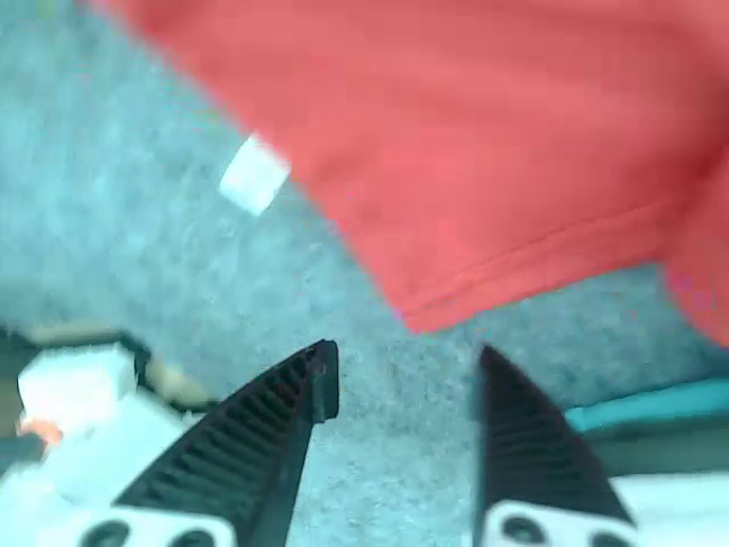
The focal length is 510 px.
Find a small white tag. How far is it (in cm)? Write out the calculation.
Position in the image: (256, 173)
Opposite edges: (231, 160), (277, 191)
Apparent size = √((277 − 231)² + (191 − 160)²) = 55 px
Actual size ≈ 1.7 cm
Distance = focal length × actual size / apparent size = 510 × 1.7 / 55 = 15.8 cm
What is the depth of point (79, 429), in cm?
24.5
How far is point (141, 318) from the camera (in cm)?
22.3
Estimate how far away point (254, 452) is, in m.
0.09
